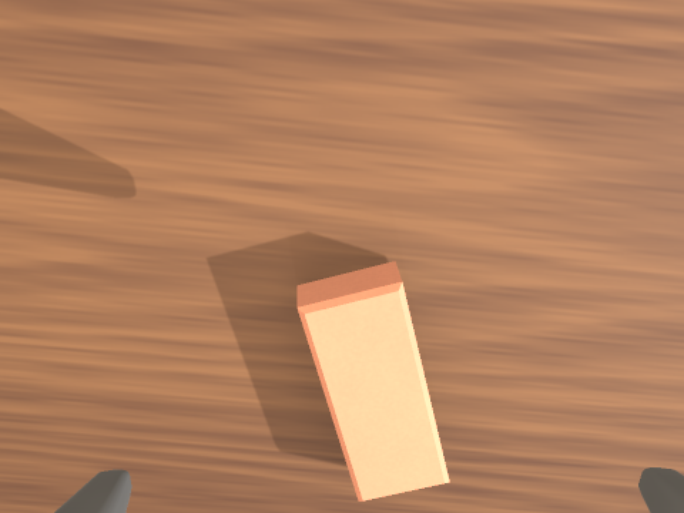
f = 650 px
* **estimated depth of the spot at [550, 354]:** 0.130 m
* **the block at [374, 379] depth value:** 0.117 m
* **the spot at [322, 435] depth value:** 0.135 m
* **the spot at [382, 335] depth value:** 0.114 m
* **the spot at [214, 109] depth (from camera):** 0.106 m
